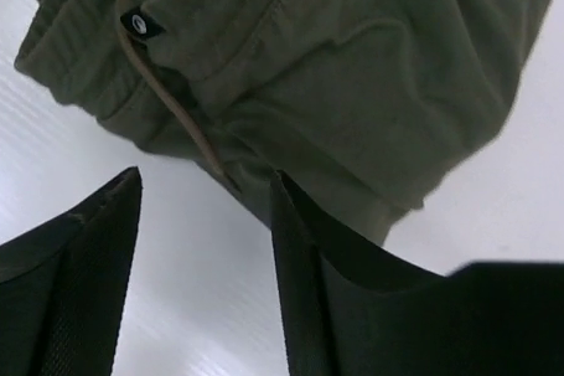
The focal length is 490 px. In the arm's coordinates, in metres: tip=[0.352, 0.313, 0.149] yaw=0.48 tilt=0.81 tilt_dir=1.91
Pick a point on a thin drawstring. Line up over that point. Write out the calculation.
Thin drawstring: at (169, 97)
Going straight down, the gripper lands at: (184, 141)
Error right in the picture ≈ -0.008 m
Error up in the picture ≈ 0.022 m
Picture right, in the arm's axes = (cos(yaw), sin(yaw)) = (cos(0.48), sin(0.48)) = (0.887, 0.462)
Picture up, in the arm's axes = (-sin(yaw), cos(yaw)) = (-0.462, 0.887)
Move = error right × picture right + error up × picture up = -0.008 × (0.887, 0.462) + 0.022 × (-0.462, 0.887) = (-0.017, 0.016) m
Goal = tip + move = (0.352, 0.313) + (-0.017, 0.016) = (0.335, 0.329) m
Distance to move = √((-0.017)² + 0.016²) = 0.023 m
Lined up to begin with (within 0.02 m)? 0.023 ≥ 0.02, so no
